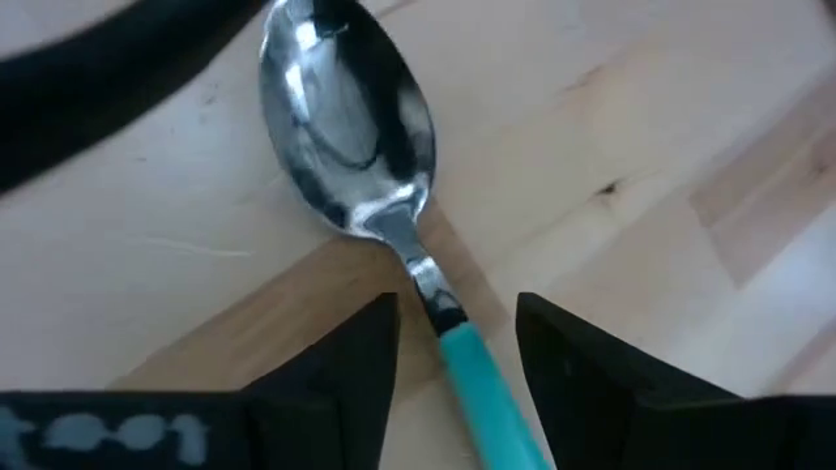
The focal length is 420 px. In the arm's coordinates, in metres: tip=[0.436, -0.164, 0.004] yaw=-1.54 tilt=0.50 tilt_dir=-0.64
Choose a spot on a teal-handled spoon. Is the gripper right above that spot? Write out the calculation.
Teal-handled spoon: at (372, 196)
Where the gripper would land: (460, 312)
Gap right in the picture ≈ -0.023 m
Gap up in the picture ≈ 0.029 m
Picture right, in the arm's axes = (cos(yaw), sin(yaw)) = (cos(-1.54), sin(-1.54)) = (0.031, -1.000)
Picture up, in the arm's axes = (-sin(yaw), cos(yaw)) = (1.000, 0.031)
Move = gap right × picture right + gap up × picture up = -0.023 × (0.031, -1.000) + 0.029 × (1.000, 0.031) = (0.028, 0.024) m
Target = tip + move = (0.436, -0.164) + (0.028, 0.024) = (0.464, -0.140) m
Distance to move = √(0.028² + 0.024²) = 0.037 m
Lined up (within 0.02 m)? 0.037 ≥ 0.02, so no
